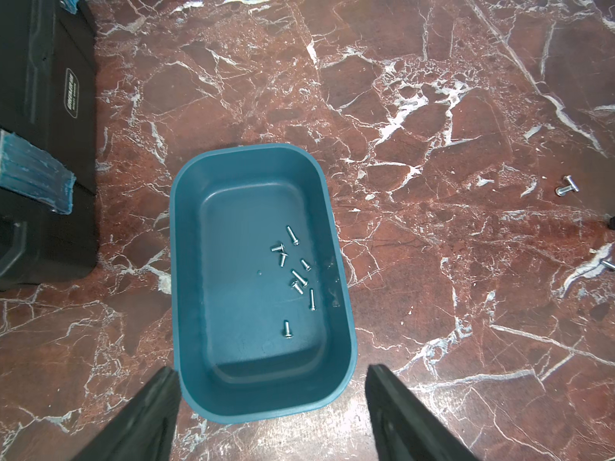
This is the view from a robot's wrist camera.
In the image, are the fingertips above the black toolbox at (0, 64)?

No.

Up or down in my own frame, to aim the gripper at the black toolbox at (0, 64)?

Up.

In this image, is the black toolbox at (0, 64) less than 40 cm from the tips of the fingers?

Yes.

